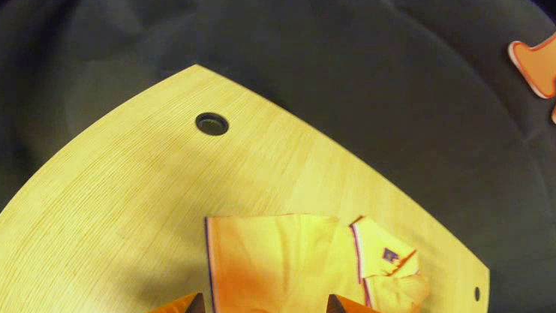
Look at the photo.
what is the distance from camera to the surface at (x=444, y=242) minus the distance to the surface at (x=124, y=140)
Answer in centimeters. 16.3 centimetres
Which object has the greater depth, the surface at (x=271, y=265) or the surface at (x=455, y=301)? The surface at (x=455, y=301)
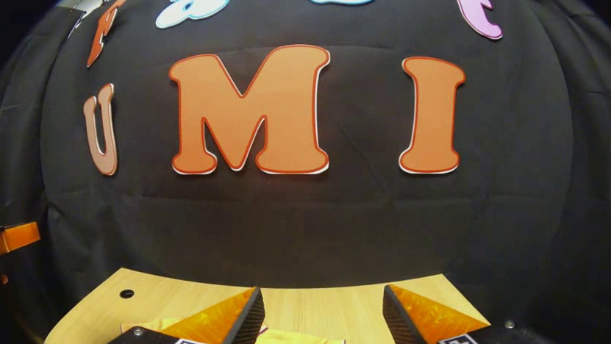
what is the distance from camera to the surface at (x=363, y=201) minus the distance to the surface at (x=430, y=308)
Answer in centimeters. 40.6 centimetres
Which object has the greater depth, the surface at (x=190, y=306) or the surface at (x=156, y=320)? The surface at (x=190, y=306)
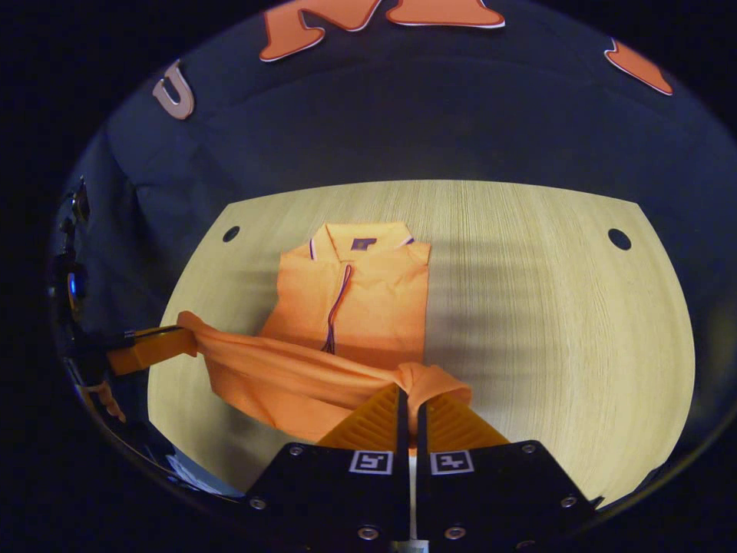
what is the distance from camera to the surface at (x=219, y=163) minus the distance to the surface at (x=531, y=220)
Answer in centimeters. 12.1 centimetres
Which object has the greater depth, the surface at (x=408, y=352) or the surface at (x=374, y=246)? The surface at (x=374, y=246)
